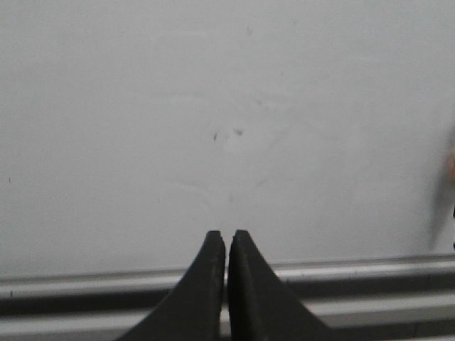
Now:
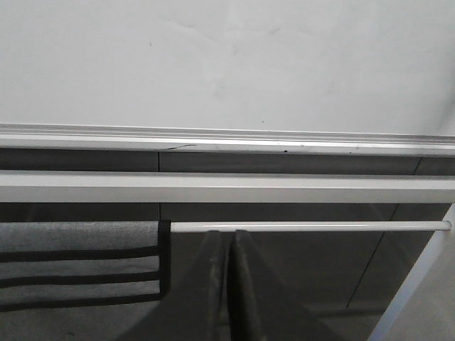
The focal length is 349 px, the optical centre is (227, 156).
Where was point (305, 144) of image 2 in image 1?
[305, 273]
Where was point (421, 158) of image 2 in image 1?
[419, 277]
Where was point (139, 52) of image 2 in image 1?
[151, 209]
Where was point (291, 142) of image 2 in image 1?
[292, 272]
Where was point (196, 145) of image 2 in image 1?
hidden
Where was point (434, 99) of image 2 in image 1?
[415, 222]
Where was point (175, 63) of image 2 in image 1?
[181, 214]
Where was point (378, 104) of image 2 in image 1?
[366, 231]
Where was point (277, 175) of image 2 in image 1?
hidden
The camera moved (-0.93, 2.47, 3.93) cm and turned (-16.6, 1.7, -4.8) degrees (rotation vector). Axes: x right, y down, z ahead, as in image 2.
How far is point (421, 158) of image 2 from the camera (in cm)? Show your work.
In image 1: (419, 277)
Lens distortion: small
Corrected for the turn = (419, 277) rotated by (16.6, -1.7, 4.8) degrees = (389, 184)
Shift in x = 389 - 421 = -32 px
Pixels from centre = 389 - 227 = 162 px
Depth = (focal length · move right - pixels from centre · move ahead) / shift = (349 · (-0.93) - 162 · 3.93) / (-32) = (-324.57 - 636.66) / (-32) = -961.23 / (-32) = 30.0 cm
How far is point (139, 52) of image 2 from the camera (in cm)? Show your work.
In image 1: (151, 209)
Lens distortion: small
Corrected for the turn = (151, 209) rotated by (16.6, -1.7, 4.8) degrees = (140, 100)
Shift in y = 100 - 52 = 48 px
Pixels from centre = 100 - 156 = -56 px
Depth = (focal length · move down - pixels from centre · move ahead) / shift = (349 · 2.47 - (-56) · 3.93) / 48 = (862.03 - (-220.08)) / 48 = 1082.11 / 48 = 22.5 cm
